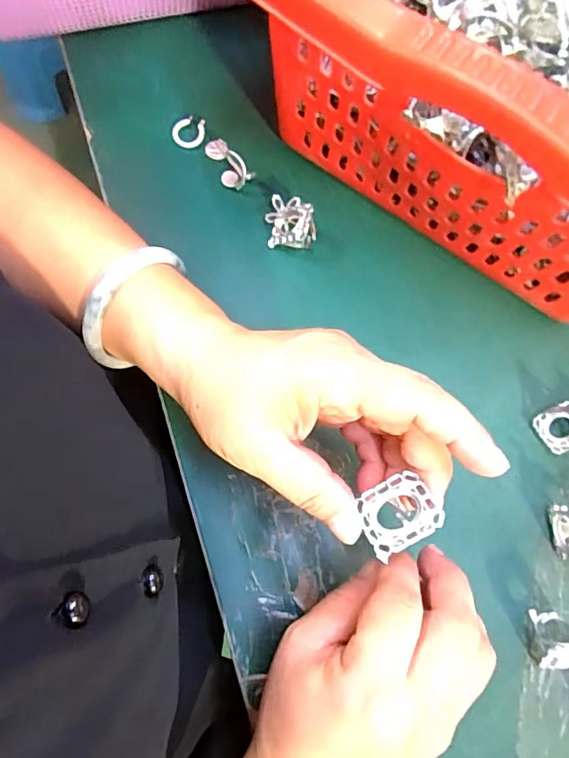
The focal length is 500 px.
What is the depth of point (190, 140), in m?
0.350
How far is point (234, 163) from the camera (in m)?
0.334
